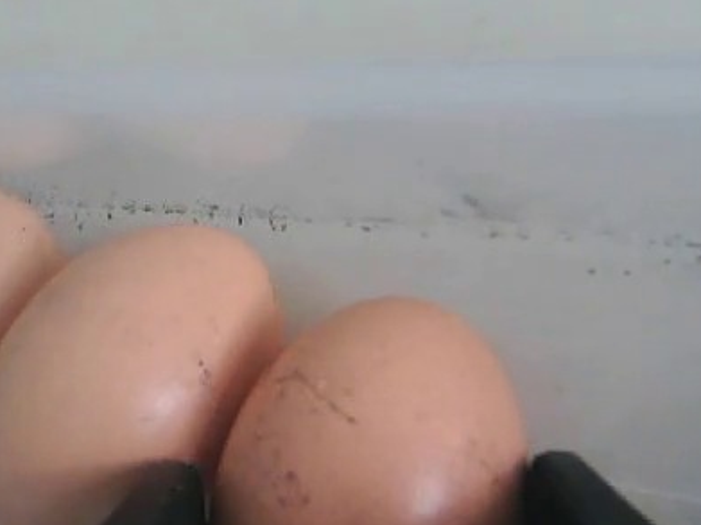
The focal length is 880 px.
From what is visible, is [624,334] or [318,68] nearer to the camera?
[624,334]

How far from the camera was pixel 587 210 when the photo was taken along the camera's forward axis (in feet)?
0.496

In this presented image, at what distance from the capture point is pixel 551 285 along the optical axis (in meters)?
0.151

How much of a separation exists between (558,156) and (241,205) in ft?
0.208

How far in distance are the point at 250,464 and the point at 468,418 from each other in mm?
27

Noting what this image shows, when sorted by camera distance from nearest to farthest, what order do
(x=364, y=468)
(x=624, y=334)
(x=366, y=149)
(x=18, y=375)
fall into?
(x=364, y=468) → (x=18, y=375) → (x=624, y=334) → (x=366, y=149)

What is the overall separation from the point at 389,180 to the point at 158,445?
0.071m

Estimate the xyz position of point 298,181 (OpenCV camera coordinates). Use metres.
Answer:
(-0.010, -0.016, 0.174)

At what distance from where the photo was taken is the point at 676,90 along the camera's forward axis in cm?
14.9

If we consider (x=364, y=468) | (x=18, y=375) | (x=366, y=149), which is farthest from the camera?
(x=366, y=149)

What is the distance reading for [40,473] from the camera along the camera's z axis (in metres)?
0.118

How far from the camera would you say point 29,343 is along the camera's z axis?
4.92 inches

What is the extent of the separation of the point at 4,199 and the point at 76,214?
39 millimetres

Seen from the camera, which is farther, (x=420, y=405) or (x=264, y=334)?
(x=264, y=334)

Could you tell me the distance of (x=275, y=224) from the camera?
0.573ft

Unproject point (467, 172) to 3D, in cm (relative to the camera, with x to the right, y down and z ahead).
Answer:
(2.1, -1.6, 16.1)

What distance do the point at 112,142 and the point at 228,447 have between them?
0.102 m

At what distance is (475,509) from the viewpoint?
0.103m

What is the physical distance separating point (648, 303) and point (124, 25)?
12.8 cm

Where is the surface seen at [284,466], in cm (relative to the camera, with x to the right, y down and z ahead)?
(-0.8, 2.4, 10.4)

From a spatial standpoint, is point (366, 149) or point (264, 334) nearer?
point (264, 334)

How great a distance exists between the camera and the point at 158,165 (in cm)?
18.8

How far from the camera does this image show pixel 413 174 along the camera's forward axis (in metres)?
0.165
